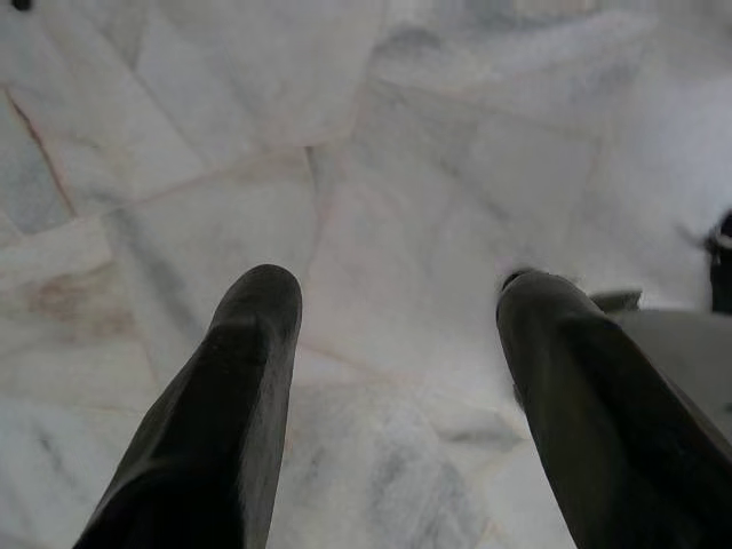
The camera is separated from point <138, 113> by 0.676 m.
The camera depth at point <360, 271> is 0.651 m.
A string stretched from point <138, 113> to point <463, 211> would measure 0.488 m.
Measured from the camera, point <119, 255> is 0.714 m away.
From point <119, 255> to point <79, 486> it is 0.439 m.
In camera coordinates, point <430, 444> has a depth of 0.668 m.
